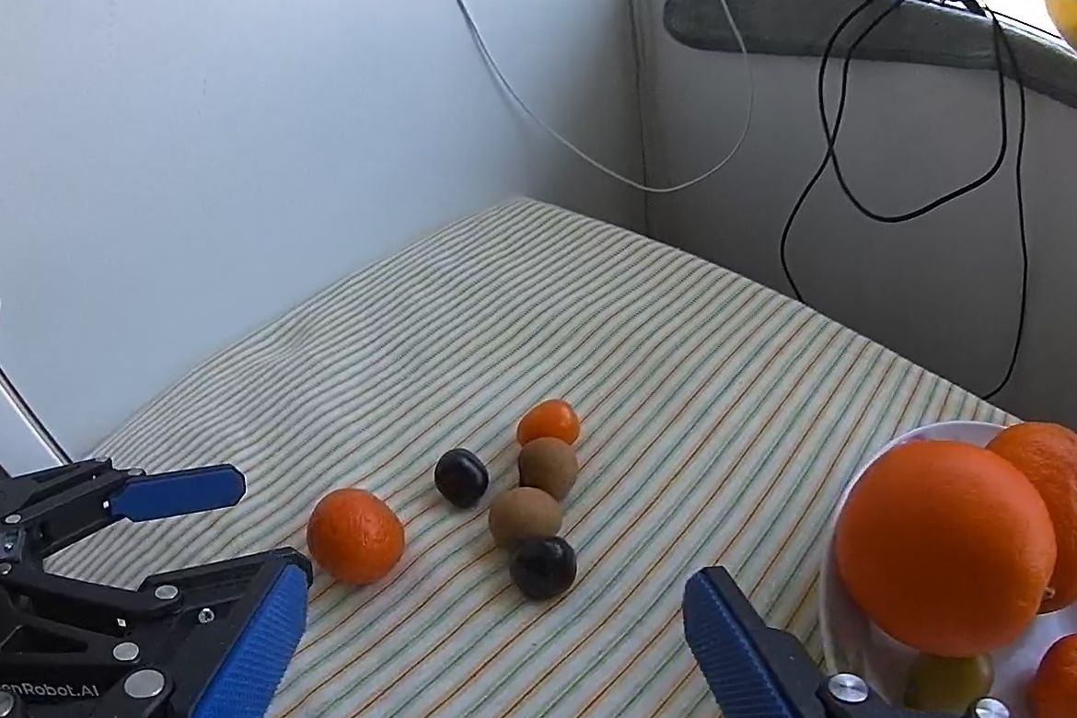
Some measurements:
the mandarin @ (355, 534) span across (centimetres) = 3.9
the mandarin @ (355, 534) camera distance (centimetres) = 20.6
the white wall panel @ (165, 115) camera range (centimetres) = 27.1
